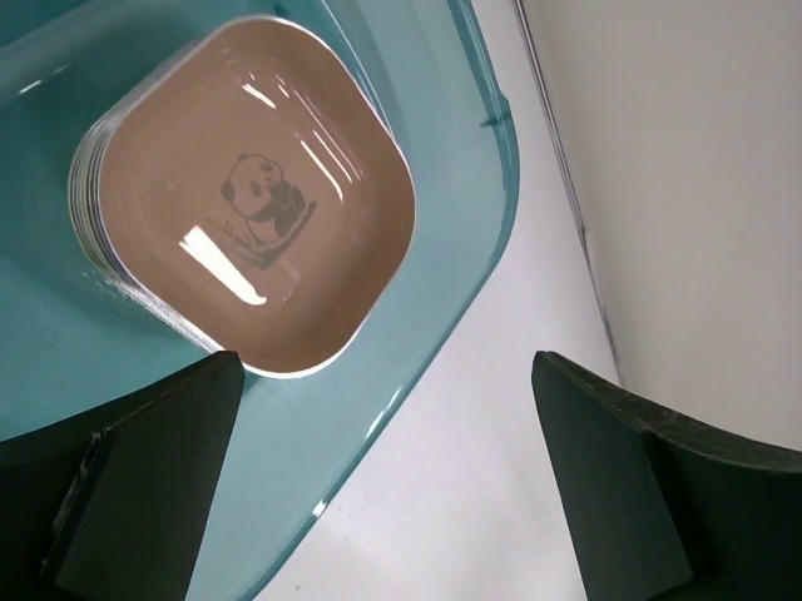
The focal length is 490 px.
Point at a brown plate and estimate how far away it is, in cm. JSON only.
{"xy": [257, 197], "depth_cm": 26.3}
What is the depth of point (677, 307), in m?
0.638
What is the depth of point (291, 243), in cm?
28.1
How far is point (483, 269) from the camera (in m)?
0.467
